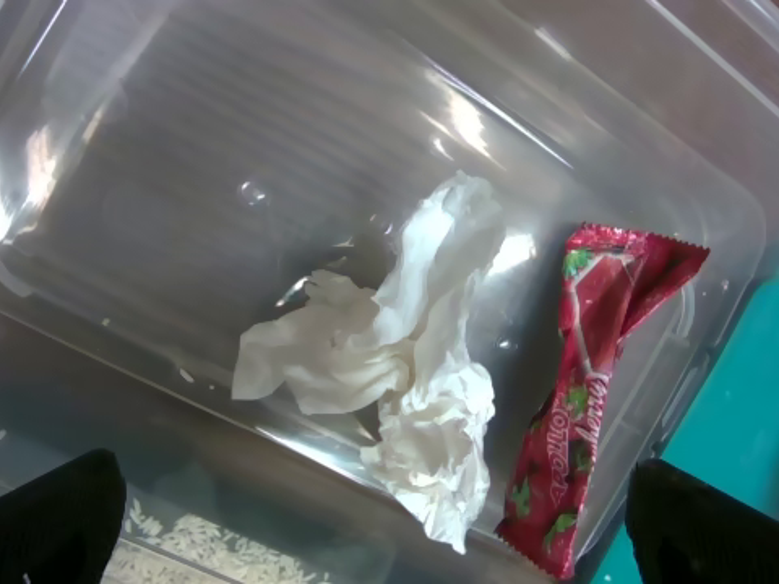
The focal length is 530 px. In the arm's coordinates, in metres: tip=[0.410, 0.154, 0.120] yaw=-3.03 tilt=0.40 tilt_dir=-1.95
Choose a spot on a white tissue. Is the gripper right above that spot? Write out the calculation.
White tissue: at (367, 347)
Going straight down, the gripper lands at: (326, 368)
Gap right in the image ≈ 0.012 m
Gap up in the image ≈ 0.010 m
Image right, in the arm's axes = (cos(yaw), sin(yaw)) = (cos(-3.03), sin(-3.03)) = (-0.994, -0.111)
Image up, in the arm's axes = (-sin(yaw), cos(yaw)) = (0.111, -0.994)
Move = gap right * image right + gap up * image up = 0.012 * (-0.994, -0.111) + 0.010 * (0.111, -0.994) = (-0.011, -0.011) m
New position = tip + move = (0.410, 0.154) + (-0.011, -0.011) = (0.399, 0.143) m
Length of the move = sqrt((-0.011)^2 + (-0.011)^2) = 0.016 m
Lined up (within 0.02 m)? 0.016 < 0.02, so yes
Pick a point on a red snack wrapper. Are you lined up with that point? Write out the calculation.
Red snack wrapper: at (627, 266)
Going straight down, the gripper lands at: (326, 368)
Gap right in the image ≈ 0.125 m
Gap up in the image ≈ 0.033 m
Image right, in the arm's axes = (cos(yaw), sin(yaw)) = (cos(-3.03), sin(-3.03)) = (-0.994, -0.111)
Image up, in the arm's axes = (-sin(yaw), cos(yaw)) = (0.111, -0.994)
Move = gap right * image right + gap up * image up = 0.125 * (-0.994, -0.111) + 0.033 * (0.111, -0.994) = (-0.121, -0.047) m
New position = tip + move = (0.410, 0.154) + (-0.121, -0.047) = (0.289, 0.107) m
Length of the move = sqrt((-0.121)^2 + (-0.047)^2) = 0.130 m
Lined up (within 0.02 m)? 0.130 >= 0.02, so no
